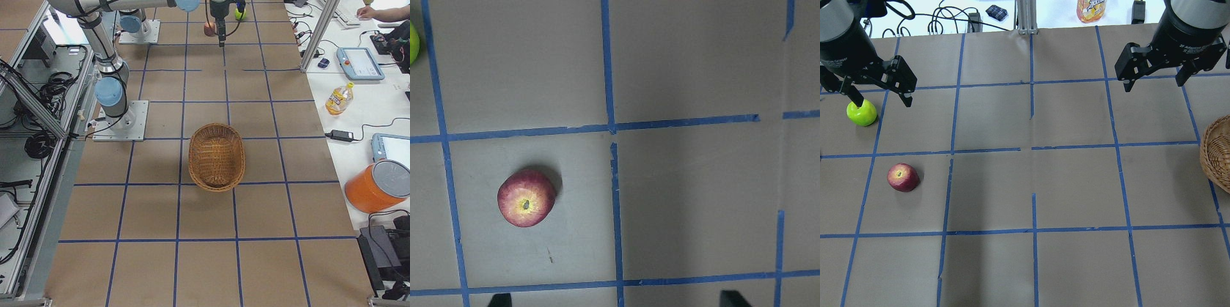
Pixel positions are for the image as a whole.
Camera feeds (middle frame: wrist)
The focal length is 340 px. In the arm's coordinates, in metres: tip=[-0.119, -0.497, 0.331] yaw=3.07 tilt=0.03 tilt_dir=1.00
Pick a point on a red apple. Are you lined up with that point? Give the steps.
Red apple: at (527, 198)
Spot straight below the gripper: (600, 184)
Gap right in the image ≈ -0.095 m
Gap up in the image ≈ -0.007 m
Image right, in the arm's axes = (cos(yaw), sin(yaw)) = (cos(3.07), sin(3.07)) = (-0.997, 0.072)
Image up, in the arm's axes = (-sin(yaw), cos(yaw)) = (-0.072, -0.997)
Move = gap right * image right + gap up * image up = -0.095 * (-0.997, 0.072) + (-0.007) * (-0.072, -0.997) = (0.095, 0.000) m
New position = tip + move = (-0.119, -0.497) + (0.095, 0.000) = (-0.024, -0.497) m
Distance to move = sqrt(0.095^2 + 0.000^2) = 0.095 m
Lined up (within 0.02 m)? 0.095 >= 0.02, so no
